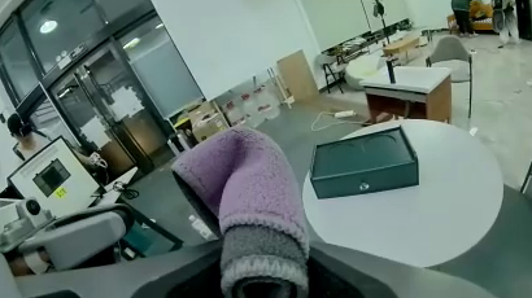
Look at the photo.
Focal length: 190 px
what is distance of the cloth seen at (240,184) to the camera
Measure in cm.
~9 cm

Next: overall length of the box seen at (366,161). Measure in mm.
~231 mm

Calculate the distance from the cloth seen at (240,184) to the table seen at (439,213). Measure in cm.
~39 cm

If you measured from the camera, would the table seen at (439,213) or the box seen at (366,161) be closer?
The table

